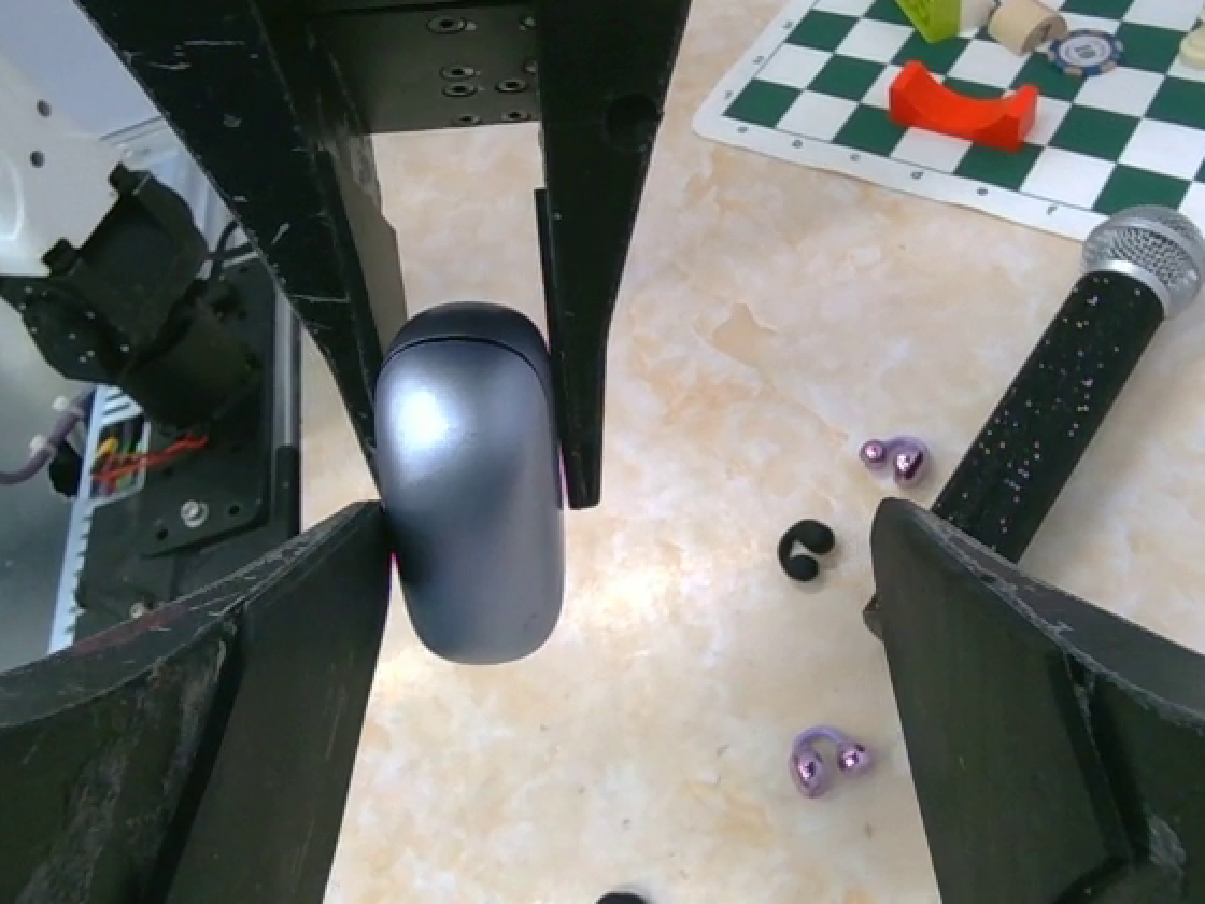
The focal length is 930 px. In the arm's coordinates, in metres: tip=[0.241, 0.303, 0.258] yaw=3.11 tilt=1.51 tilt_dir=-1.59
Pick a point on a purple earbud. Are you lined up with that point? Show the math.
Purple earbud: pixel (851, 754)
Spot straight below the gripper: (772, 842)
Offset right in the image: about 0.032 m
Offset up in the image: about 0.028 m
Image right, in the arm's axes = (cos(yaw), sin(yaw)) = (cos(3.11), sin(3.11)) = (-1.000, 0.032)
Image up, in the arm's axes = (-sin(yaw), cos(yaw)) = (-0.032, -1.000)
Move = offset right * image right + offset up * image up = 0.032 * (-1.000, 0.032) + 0.028 * (-0.032, -1.000) = (-0.033, -0.027) m
Goal = tip + move = (0.241, 0.303) + (-0.033, -0.027) = (0.208, 0.276) m
Distance to move = sqrt((-0.033)^2 + (-0.027)^2) = 0.043 m
Lined up (within 0.02 m)? 0.043 >= 0.02, so no
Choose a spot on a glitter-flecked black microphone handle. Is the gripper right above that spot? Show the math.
Glitter-flecked black microphone handle: pixel (997, 496)
Spot straight below the gripper: (772, 842)
Offset right in the image: about 0.100 m
Offset up in the image: about 0.112 m
Image right, in the arm's axes = (cos(yaw), sin(yaw)) = (cos(3.11), sin(3.11)) = (-1.000, 0.032)
Image up, in the arm's axes = (-sin(yaw), cos(yaw)) = (-0.032, -1.000)
Move = offset right * image right + offset up * image up = 0.100 * (-1.000, 0.032) + 0.112 * (-0.032, -1.000) = (-0.104, -0.109) m
Goal = tip + move = (0.241, 0.303) + (-0.104, -0.109) = (0.137, 0.194) m
Distance to move = sqrt((-0.104)^2 + (-0.109)^2) = 0.151 m
Lined up (within 0.02 m)? 0.151 >= 0.02, so no
